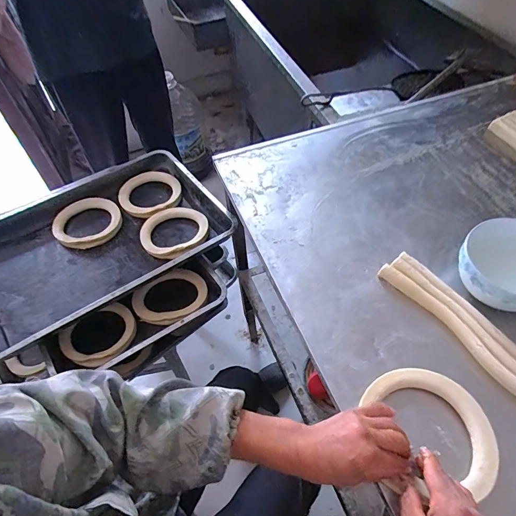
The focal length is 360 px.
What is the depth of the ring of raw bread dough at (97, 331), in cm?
81.9
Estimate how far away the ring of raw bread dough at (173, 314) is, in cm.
86.3
